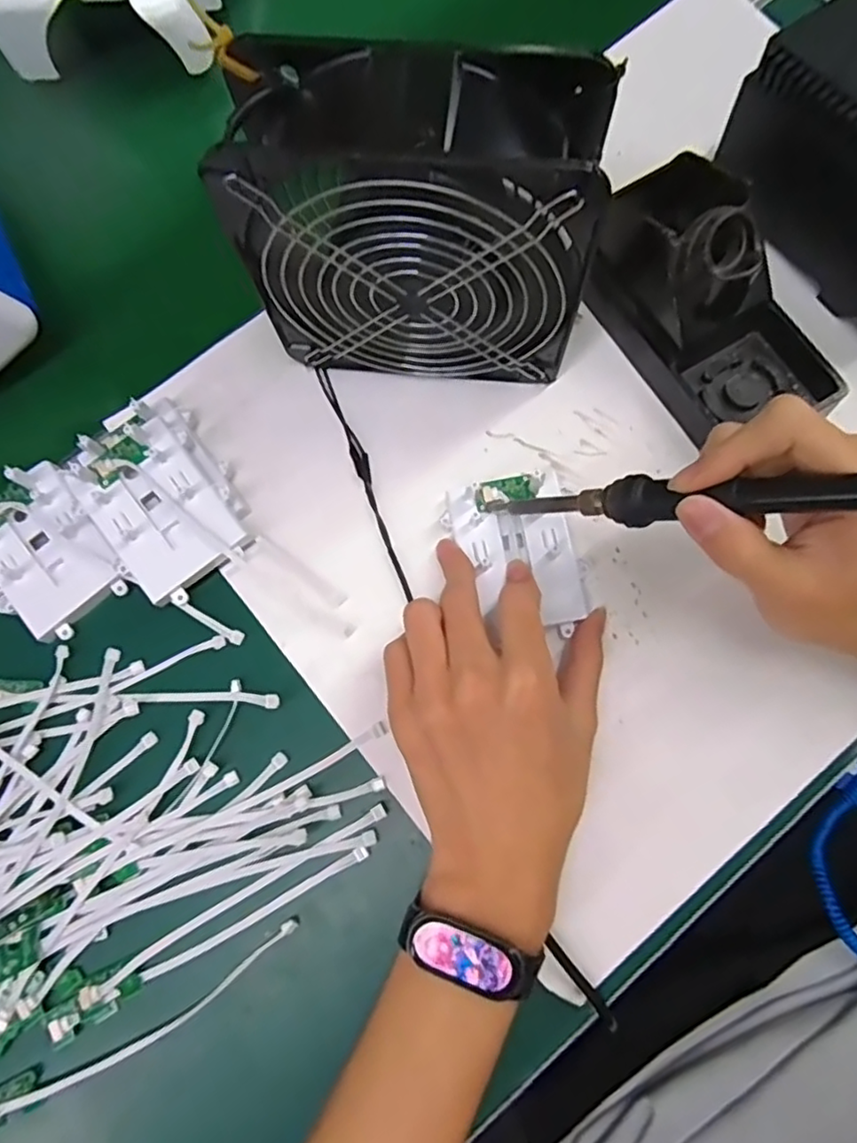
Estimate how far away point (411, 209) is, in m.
0.27
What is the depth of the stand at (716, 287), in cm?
33.0
